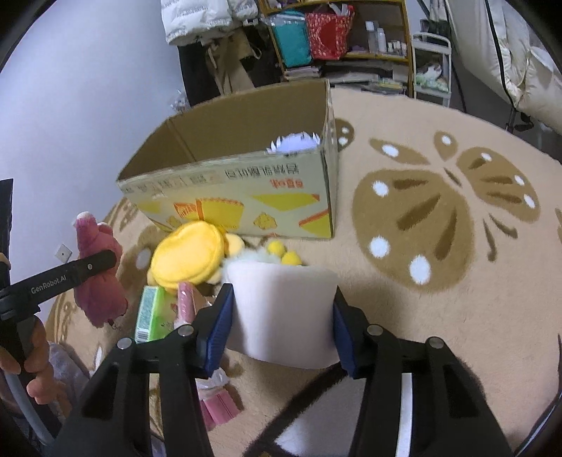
- Between the spot at pixel (x=460, y=175) and the spot at pixel (x=349, y=107), which is further from where the shot was taken? Answer in JSON.
- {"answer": "spot at pixel (x=349, y=107)"}
- Estimate depth: the spot at pixel (x=228, y=290). (Unit: inches) Answer in JSON.
- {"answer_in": 4.2}
- Which is farther away in this picture, the spot at pixel (x=448, y=128) or the spot at pixel (x=176, y=307)? Answer in JSON.
- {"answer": "spot at pixel (x=448, y=128)"}
- Who's farther from the camera here, the spot at pixel (x=150, y=126) or the spot at pixel (x=205, y=58)? Answer in JSON.
- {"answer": "spot at pixel (x=150, y=126)"}
- If you stretched a string from the spot at pixel (x=150, y=126) straight to the spot at pixel (x=228, y=290), how long would it be? (Unit: inches) Answer in JSON.
- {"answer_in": 51.8}
- Any idea how far the spot at pixel (x=176, y=307) is from the spot at pixel (x=460, y=175)? (Unit: inches) Answer in JSON.
- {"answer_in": 14.8}
